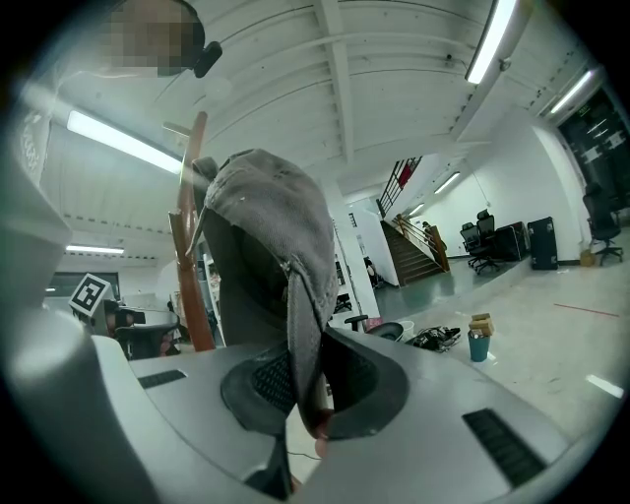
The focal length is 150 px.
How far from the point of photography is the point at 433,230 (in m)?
3.486

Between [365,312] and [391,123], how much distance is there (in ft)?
8.665

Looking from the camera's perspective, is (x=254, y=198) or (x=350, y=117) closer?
(x=254, y=198)

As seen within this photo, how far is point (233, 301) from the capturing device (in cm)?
13.2

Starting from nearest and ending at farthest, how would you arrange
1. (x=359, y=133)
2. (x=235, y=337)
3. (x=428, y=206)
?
1. (x=235, y=337)
2. (x=359, y=133)
3. (x=428, y=206)

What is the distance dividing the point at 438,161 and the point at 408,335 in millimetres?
3701

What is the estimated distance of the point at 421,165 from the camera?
309.5cm

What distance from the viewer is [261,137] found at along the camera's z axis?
1403mm

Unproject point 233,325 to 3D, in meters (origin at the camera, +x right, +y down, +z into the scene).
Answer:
(-0.084, 0.070, 0.128)

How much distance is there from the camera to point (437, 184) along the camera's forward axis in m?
3.462

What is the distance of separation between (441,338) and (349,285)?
127.5 centimetres

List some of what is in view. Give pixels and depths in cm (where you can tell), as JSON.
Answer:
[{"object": "grey fabric", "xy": [281, 247], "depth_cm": 8.5}, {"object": "stand", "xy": [188, 267]}]

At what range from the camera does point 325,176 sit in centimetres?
213.9

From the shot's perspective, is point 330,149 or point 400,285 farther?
point 400,285

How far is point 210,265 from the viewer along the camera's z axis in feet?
6.496

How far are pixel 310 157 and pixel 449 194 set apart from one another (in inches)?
159.02

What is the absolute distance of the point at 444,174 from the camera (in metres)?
3.100

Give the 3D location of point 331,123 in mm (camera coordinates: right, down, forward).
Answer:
(156, -1615, 1469)
